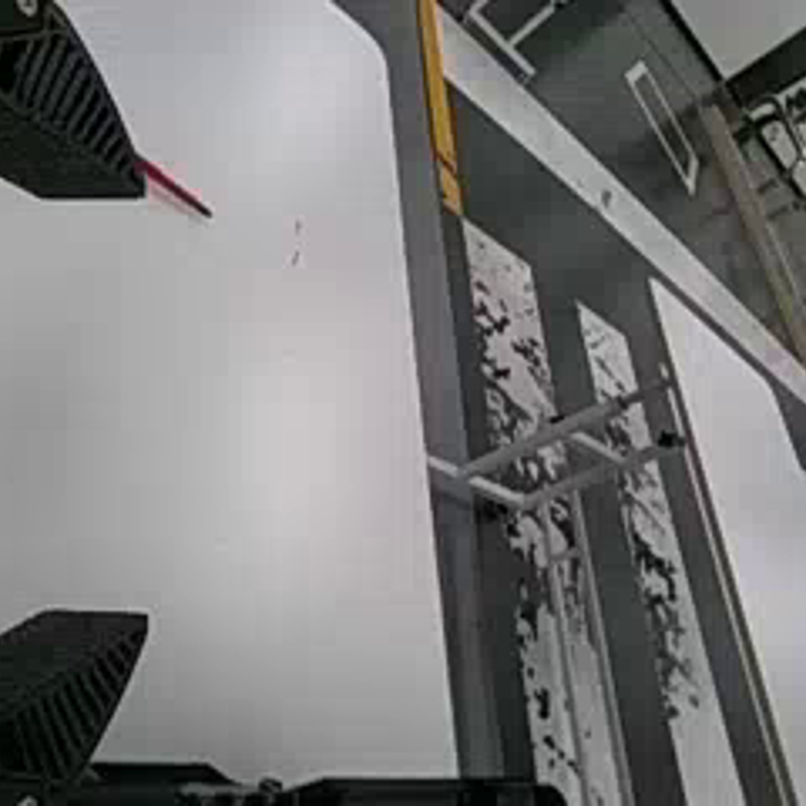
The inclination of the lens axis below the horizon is 36°.
